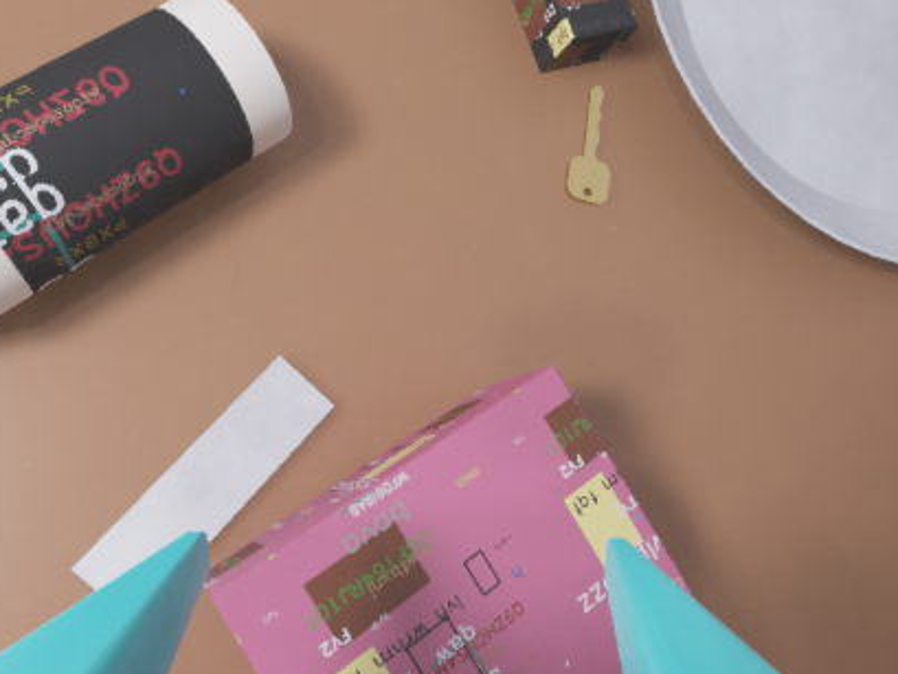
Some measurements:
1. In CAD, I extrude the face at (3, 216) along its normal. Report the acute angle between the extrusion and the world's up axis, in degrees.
27
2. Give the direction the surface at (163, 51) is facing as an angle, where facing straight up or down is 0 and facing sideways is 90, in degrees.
12
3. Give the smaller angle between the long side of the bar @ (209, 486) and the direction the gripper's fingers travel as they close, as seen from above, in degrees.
51
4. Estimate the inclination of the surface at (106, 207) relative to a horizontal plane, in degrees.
55
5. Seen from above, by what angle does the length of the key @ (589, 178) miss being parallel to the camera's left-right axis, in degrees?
81
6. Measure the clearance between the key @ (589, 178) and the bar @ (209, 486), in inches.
5.0
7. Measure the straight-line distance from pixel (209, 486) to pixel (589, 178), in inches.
7.2
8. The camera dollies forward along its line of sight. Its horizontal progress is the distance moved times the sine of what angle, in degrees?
21
